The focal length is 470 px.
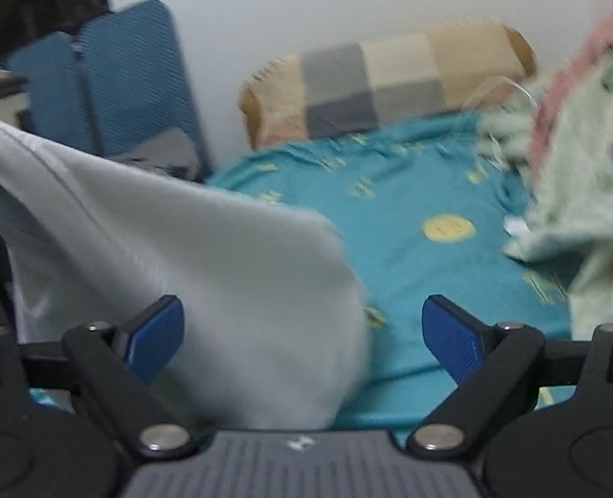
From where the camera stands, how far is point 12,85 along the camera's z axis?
78.3cm

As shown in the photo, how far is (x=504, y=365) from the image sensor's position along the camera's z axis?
0.079 metres

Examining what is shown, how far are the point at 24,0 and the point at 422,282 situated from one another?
189.6 centimetres

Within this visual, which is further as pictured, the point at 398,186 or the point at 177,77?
the point at 177,77

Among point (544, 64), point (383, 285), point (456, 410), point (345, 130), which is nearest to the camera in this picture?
point (456, 410)

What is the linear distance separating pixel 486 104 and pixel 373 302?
2.439 feet

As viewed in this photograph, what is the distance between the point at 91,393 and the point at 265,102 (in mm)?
1231

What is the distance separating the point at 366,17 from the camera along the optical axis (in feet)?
4.089

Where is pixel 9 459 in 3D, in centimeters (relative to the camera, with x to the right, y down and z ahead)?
(-3.8, 2.9, 4.8)

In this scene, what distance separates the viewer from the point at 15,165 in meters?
0.145

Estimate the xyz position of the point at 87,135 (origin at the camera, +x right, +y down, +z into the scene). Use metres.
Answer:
(-0.744, -0.370, 1.438)

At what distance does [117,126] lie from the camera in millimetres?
1471

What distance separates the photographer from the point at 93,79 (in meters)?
1.412

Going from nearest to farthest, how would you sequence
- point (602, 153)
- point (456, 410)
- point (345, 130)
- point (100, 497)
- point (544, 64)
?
point (100, 497)
point (456, 410)
point (602, 153)
point (345, 130)
point (544, 64)

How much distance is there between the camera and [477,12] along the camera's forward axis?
1.179 m

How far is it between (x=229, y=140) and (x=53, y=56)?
70.5 cm

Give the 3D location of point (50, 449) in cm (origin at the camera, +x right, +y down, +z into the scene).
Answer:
(-3.4, 2.8, 5.2)

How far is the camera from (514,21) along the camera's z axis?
3.833ft

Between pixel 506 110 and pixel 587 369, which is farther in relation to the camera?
pixel 506 110

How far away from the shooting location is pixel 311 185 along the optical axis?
2.777ft

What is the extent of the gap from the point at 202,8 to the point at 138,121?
1.421 ft

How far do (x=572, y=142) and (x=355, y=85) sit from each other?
2.378 feet

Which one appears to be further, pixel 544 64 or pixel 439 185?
pixel 544 64
